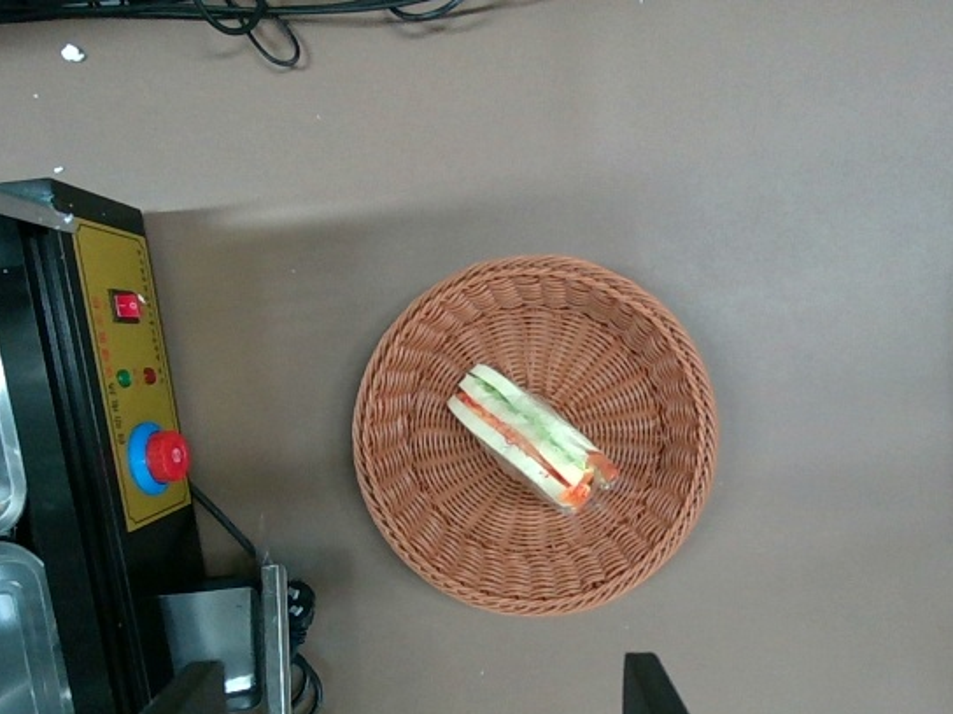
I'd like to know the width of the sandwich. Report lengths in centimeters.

Around 5.1 cm.

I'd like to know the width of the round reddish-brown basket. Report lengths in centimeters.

Around 29.4 cm.

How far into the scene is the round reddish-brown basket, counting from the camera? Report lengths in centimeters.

Around 58.5 cm.

